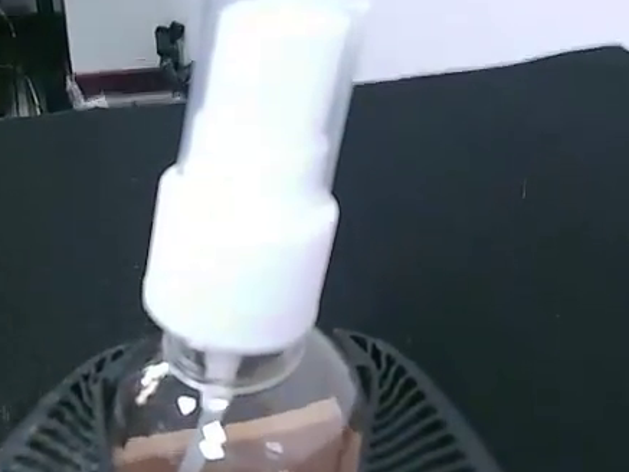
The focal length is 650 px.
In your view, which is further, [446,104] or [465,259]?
[446,104]

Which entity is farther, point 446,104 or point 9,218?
point 446,104

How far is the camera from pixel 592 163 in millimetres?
330

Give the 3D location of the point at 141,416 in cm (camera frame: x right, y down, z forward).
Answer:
(-2.7, 2.9, 10.3)

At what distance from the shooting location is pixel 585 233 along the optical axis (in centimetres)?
29.1

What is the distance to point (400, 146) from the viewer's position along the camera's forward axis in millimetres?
326

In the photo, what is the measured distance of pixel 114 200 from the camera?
0.897ft

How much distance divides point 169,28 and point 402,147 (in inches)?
51.66

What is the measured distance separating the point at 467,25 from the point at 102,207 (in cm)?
44.3

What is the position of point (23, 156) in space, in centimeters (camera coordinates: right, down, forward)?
(-13.1, -3.6, 28.7)

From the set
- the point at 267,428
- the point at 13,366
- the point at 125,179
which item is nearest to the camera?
the point at 267,428

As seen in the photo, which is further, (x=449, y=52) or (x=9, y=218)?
(x=449, y=52)

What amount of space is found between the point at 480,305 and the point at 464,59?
41.5 cm

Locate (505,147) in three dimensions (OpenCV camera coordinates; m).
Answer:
(0.095, -0.044, 0.333)

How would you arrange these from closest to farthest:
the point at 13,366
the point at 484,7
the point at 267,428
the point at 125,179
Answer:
the point at 267,428 < the point at 13,366 < the point at 125,179 < the point at 484,7

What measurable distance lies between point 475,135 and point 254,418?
0.266m

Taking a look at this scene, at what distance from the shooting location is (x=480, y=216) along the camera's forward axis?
0.292m

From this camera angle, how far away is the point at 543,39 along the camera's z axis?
515mm

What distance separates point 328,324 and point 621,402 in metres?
0.102

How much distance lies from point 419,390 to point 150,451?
0.044 metres

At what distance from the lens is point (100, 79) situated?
1501 millimetres

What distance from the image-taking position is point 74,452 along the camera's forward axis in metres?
0.093

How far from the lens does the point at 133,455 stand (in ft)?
0.331
